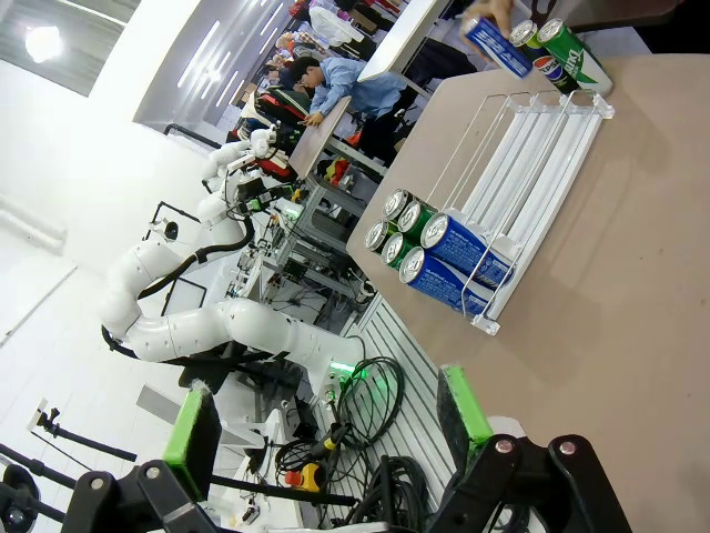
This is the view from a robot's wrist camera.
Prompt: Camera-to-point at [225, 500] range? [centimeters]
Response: Around 130.8 cm.

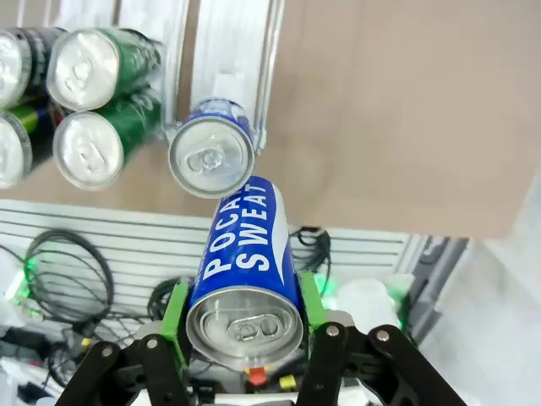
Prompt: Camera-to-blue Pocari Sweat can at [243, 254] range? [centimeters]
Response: Around 12.9 cm.

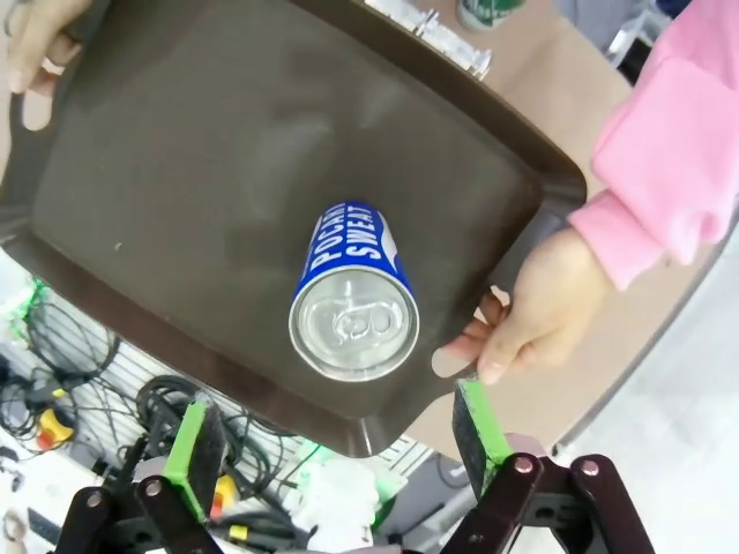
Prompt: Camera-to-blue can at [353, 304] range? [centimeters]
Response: Around 15.6 cm.

